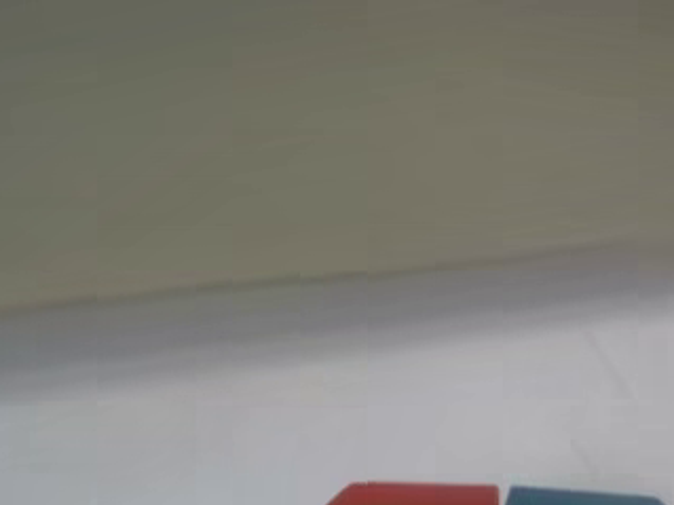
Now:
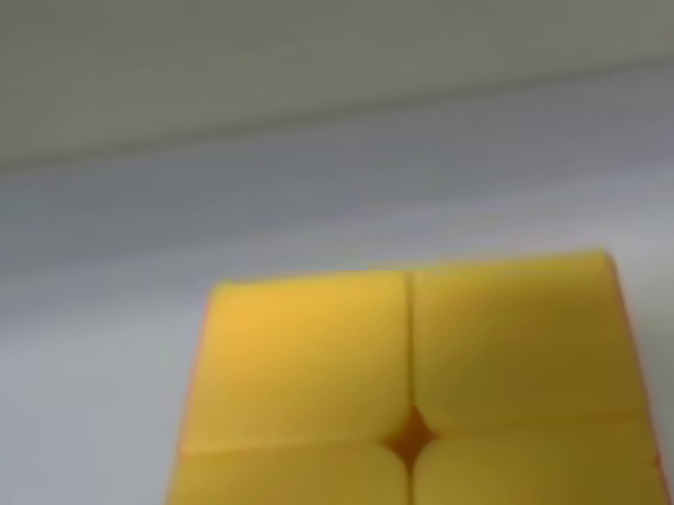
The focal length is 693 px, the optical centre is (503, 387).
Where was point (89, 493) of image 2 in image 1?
[117, 487]
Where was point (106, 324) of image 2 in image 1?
[105, 404]
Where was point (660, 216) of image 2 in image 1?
[435, 326]
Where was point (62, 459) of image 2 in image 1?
[94, 473]
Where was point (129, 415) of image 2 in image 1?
[133, 447]
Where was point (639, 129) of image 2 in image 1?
[421, 282]
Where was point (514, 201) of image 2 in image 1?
[351, 323]
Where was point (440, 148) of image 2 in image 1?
[304, 298]
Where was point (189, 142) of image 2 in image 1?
[135, 301]
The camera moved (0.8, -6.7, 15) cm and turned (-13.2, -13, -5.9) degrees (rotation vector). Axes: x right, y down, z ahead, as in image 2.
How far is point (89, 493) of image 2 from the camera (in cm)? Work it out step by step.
In image 1: (117, 487)
Lens distortion: small
Without the rotation = (117, 487) rotated by (13.2, 13, 5.9) degrees = (304, 295)
Parallax in x = 304 - 89 = 215 px
Pixels from centre = 304 - 503 = -199 px
Depth = (focal length * move right - pixels from centre * move ahead) / parallax = (693 * 0.8 - (-199) * 15) / 215 = (554.4 - (-2985)) / 215 = 3539.4 / 215 = 16.5 cm
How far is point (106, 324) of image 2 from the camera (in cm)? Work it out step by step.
In image 1: (105, 404)
Lens distortion: small
Without the rotation = (105, 404) rotated by (13.2, 13, 5.9) degrees = (294, 217)
Parallax in x = 294 - 106 = 188 px
Pixels from centre = 294 - 503 = -209 px
Depth = (focal length * move right - pixels from centre * move ahead) / parallax = (693 * 0.8 - (-209) * 15) / 188 = (554.4 - (-3135)) / 188 = 3689.4 / 188 = 19.6 cm
